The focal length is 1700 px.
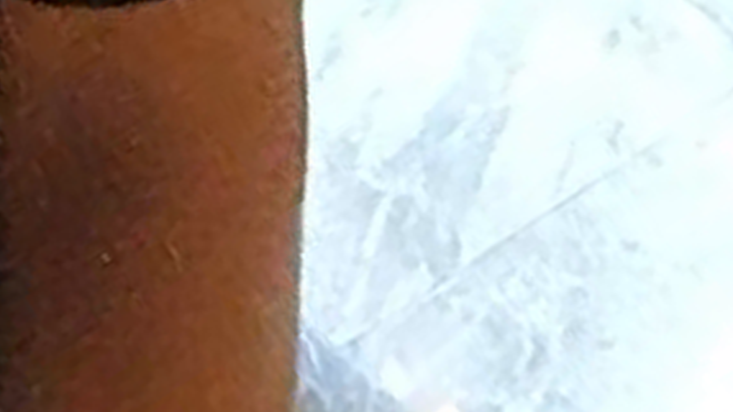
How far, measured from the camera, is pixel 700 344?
1.370 meters

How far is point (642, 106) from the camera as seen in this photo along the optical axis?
1.524m

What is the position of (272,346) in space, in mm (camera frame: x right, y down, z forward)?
(-19, 29, 352)

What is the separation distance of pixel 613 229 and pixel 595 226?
1.6 cm

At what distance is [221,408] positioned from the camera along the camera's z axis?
1.171ft

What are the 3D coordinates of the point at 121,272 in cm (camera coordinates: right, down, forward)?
(-5.0, 1.4, 35.5)

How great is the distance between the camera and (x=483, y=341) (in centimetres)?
138.9

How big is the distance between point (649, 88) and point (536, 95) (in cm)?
10.4

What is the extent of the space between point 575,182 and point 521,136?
76 millimetres

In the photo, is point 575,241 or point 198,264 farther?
point 575,241

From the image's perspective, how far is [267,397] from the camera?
0.355m

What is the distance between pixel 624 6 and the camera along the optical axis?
1.602 metres

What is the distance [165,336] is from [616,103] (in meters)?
1.214

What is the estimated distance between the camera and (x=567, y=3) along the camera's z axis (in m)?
1.626

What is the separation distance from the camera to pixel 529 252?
1.447 metres

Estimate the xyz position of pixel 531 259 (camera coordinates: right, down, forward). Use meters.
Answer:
(0.140, 0.046, 1.442)

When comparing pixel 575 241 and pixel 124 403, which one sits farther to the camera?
pixel 575 241

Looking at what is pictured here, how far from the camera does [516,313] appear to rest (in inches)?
55.02

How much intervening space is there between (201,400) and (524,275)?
3.563 feet

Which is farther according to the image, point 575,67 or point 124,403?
point 575,67
